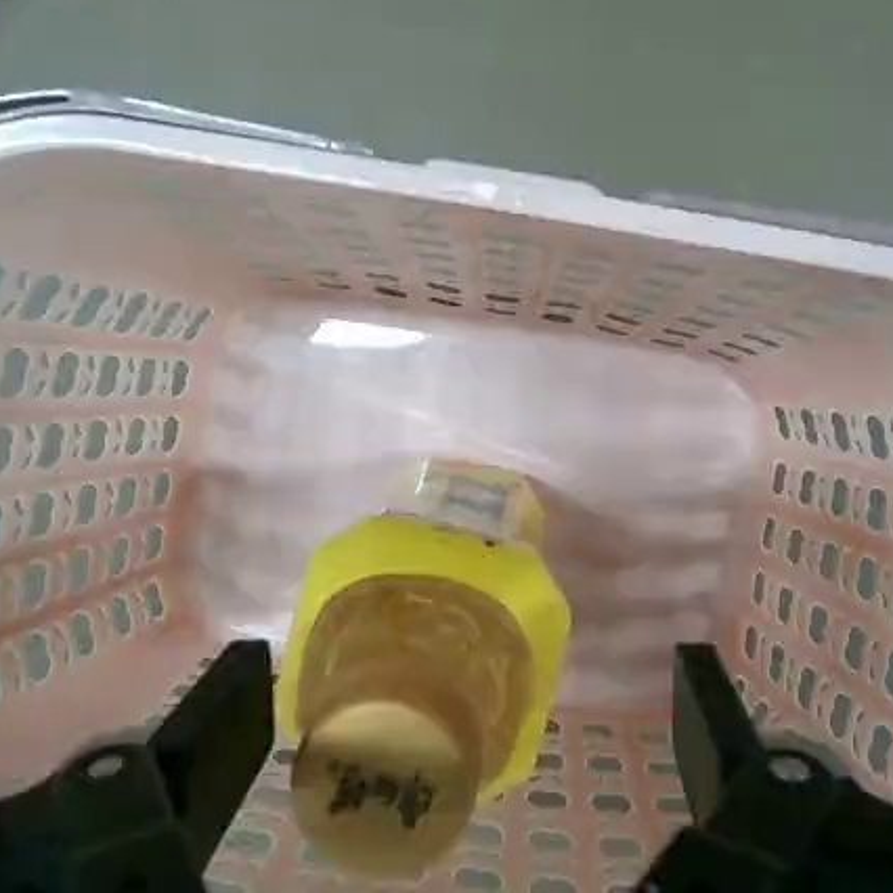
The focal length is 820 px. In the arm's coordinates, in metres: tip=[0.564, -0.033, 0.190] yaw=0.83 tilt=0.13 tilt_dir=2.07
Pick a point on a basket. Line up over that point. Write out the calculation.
Basket: at (93, 284)
Spot straight below the gripper: (476, 665)
Error right in the image ≈ -0.116 m
Error up in the image ≈ 0.086 m
Image right, in the arm's axes = (cos(yaw), sin(yaw)) = (cos(0.83), sin(0.83)) = (0.675, 0.738)
Image up, in the arm's axes = (-sin(yaw), cos(yaw)) = (-0.738, 0.675)
Move = error right × image right + error up × image up = -0.116 × (0.675, 0.738) + 0.086 × (-0.738, 0.675) = (-0.142, -0.028) m
Goal = tip + move = (0.564, -0.033) + (-0.142, -0.028) = (0.422, -0.061) m
Length of the move = √((-0.142)² + (-0.028)²) = 0.145 m
Lined up to begin with (within 0.02 m)? 0.145 ≥ 0.02, so no
